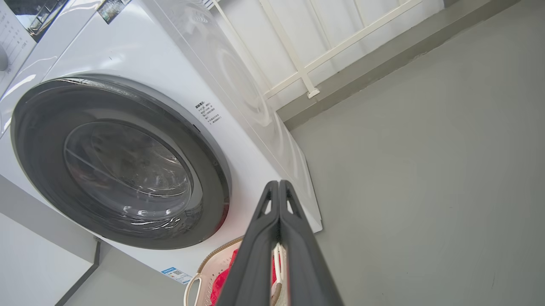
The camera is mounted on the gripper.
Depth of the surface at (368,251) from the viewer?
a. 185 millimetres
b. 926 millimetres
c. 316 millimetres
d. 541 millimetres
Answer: d
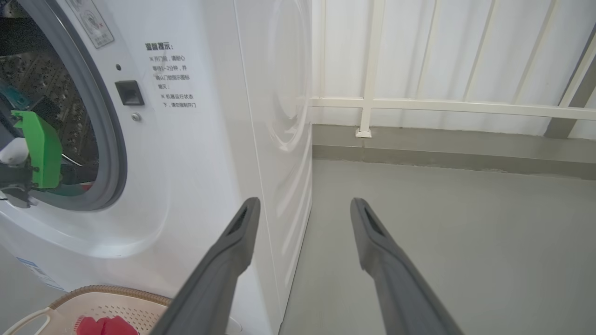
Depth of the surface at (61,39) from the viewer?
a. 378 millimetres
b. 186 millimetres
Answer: b
